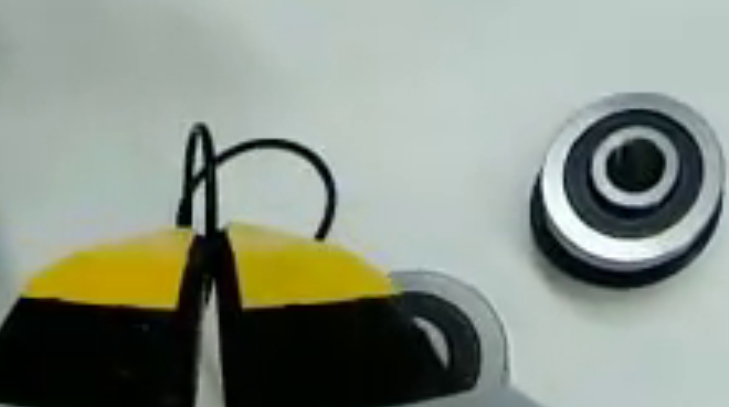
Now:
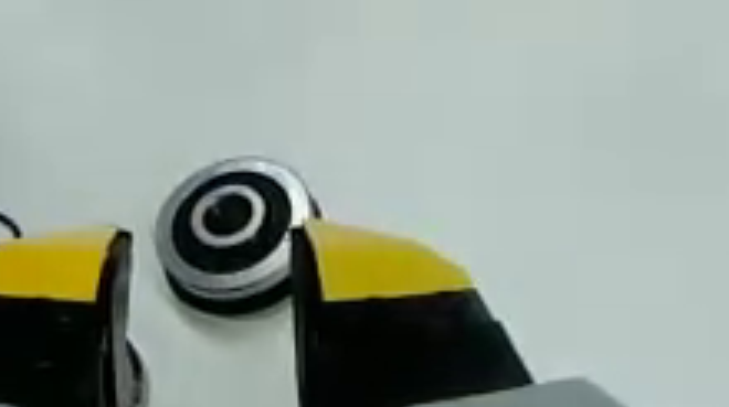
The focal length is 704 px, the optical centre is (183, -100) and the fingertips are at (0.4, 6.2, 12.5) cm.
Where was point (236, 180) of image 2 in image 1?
[644, 122]
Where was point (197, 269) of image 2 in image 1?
[591, 230]
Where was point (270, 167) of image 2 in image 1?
[675, 112]
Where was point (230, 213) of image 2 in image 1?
[635, 164]
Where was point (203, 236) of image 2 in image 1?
[607, 191]
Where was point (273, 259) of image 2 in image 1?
[684, 226]
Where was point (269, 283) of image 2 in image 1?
[676, 250]
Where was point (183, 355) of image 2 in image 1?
[544, 329]
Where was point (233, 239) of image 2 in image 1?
[642, 198]
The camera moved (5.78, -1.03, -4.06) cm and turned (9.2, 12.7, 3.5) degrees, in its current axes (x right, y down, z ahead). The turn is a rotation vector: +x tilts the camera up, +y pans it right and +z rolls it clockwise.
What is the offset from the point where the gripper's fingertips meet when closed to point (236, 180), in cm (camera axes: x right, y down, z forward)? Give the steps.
Match in image 1: (644, 122)
Lens distortion: too large to triangulate
Depth ≈ 17.3 cm
Right of the camera ≈ 1.4 cm
Down from the camera ≈ 7.3 cm
From the fingertips = (right, down, depth) - fingertips = (1.4, 7.3, 17.3) - (0.4, 6.2, 12.5) = (1.0, 1.1, 4.8) cm
Between the fingers? no
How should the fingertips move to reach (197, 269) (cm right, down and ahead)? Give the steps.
Match in image 1: (591, 230)
Lens distortion: too large to triangulate
Depth ≈ 15.5 cm
Right of the camera ≈ 0.3 cm
Down from the camera ≈ 9.0 cm
From the fingertips = (right, down, depth) - fingertips = (0.3, 9.0, 15.5) - (0.4, 6.2, 12.5) = (-0.1, 2.8, 3.0) cm
Between the fingers? no
